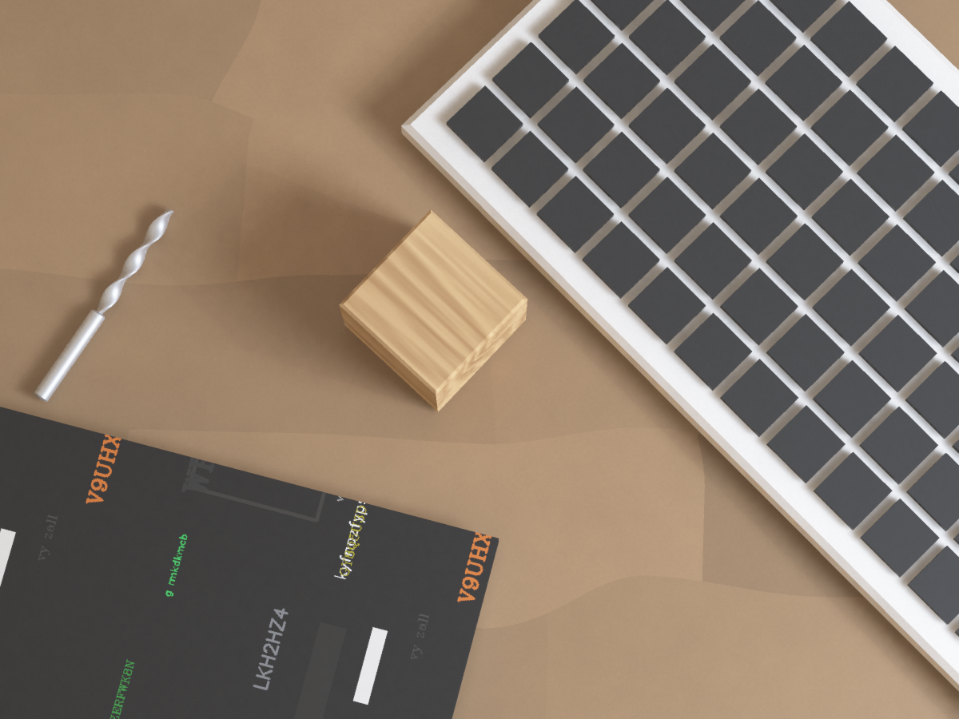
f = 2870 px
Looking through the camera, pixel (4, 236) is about 85.5cm away.
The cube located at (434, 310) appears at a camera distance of 81.3cm.
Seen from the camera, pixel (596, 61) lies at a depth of 84.8cm.
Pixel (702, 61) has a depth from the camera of 84.5cm.
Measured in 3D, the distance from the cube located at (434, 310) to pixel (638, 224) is 6.9cm.
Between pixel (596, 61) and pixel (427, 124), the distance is 5.4cm.
